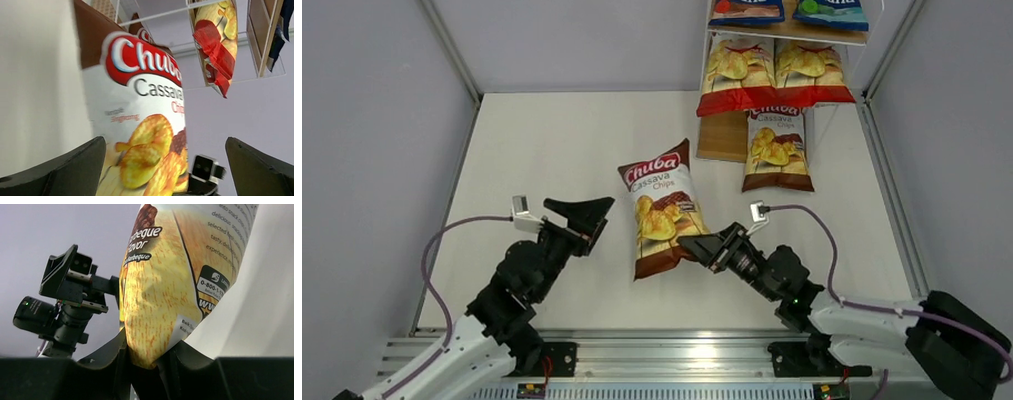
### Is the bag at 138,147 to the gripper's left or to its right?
left

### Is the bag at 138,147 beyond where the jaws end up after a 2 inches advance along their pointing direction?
no

